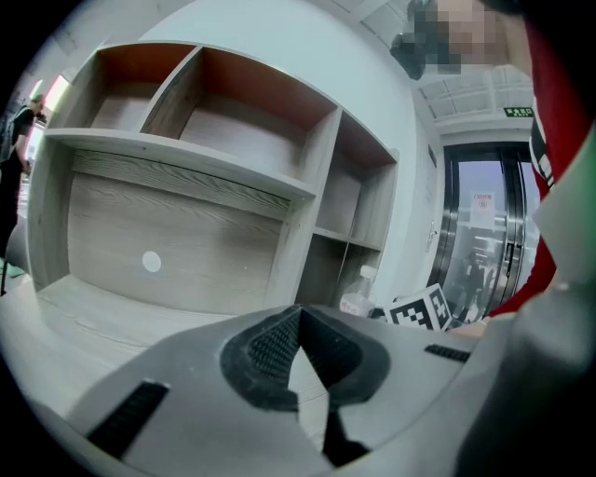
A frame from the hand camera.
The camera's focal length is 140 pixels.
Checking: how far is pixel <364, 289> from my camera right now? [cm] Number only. 24.7
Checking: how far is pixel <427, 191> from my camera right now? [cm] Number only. 95.0
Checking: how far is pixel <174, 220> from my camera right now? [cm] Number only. 23.9
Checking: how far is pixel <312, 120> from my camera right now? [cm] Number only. 28.6
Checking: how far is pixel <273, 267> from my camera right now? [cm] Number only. 35.3
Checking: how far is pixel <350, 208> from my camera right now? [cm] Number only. 46.1
